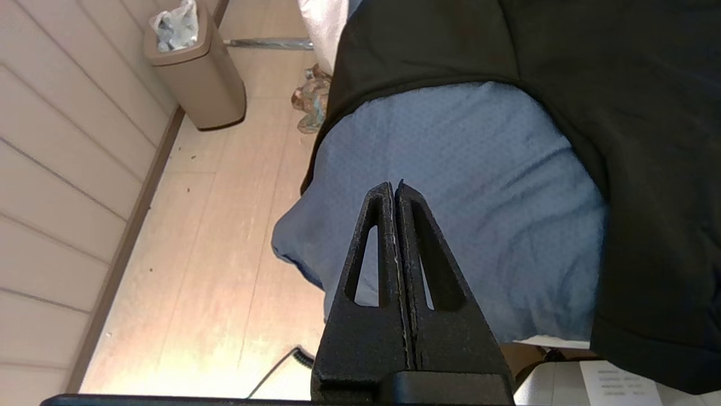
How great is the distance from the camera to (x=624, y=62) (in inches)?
14.27

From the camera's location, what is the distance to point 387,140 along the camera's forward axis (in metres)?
0.378

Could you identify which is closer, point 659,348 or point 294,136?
point 659,348

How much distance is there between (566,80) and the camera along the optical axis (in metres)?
0.362

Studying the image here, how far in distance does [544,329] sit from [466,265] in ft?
0.417

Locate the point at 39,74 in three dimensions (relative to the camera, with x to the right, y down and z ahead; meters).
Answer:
(-0.663, -0.278, 0.760)

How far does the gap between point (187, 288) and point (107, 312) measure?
0.689ft

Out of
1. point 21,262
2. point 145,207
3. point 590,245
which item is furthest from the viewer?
point 145,207

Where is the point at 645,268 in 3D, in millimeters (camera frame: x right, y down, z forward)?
(253, 53, 326)

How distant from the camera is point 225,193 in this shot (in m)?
1.040

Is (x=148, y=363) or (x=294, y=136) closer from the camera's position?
(x=148, y=363)

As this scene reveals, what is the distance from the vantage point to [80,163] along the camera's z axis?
833 millimetres

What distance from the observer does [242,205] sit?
102.0 cm

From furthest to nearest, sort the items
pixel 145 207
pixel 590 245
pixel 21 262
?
pixel 145 207
pixel 21 262
pixel 590 245

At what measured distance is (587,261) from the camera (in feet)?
1.171

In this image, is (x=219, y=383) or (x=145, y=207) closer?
(x=219, y=383)

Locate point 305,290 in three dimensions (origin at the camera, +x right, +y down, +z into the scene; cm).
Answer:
(-14.0, 20.2, 92.5)

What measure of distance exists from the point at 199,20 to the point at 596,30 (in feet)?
3.181

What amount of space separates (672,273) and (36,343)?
1.061 meters

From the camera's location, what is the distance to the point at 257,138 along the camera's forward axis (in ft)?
3.671

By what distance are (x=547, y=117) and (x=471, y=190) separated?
106mm

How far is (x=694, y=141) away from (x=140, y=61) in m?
1.178

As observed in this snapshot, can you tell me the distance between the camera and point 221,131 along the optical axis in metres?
1.141
